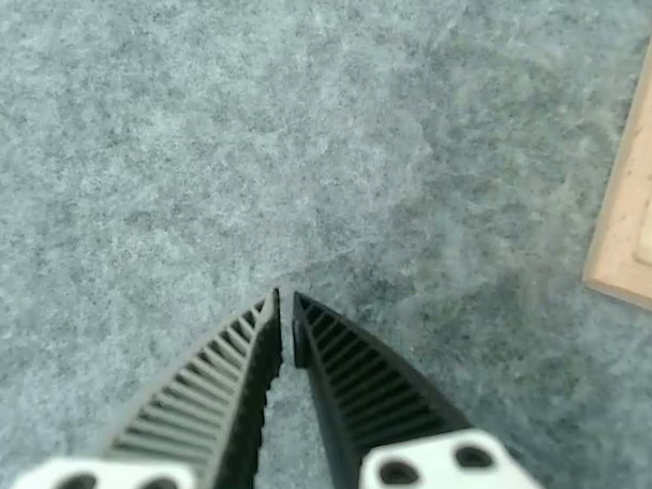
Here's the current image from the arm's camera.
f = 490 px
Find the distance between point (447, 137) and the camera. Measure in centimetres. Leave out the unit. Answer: 14.3
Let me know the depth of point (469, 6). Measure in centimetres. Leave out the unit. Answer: 15.0
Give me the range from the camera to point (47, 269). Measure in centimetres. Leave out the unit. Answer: 13.7
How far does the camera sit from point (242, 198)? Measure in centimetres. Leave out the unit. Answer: 14.1
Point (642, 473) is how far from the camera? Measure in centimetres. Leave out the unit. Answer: 12.6
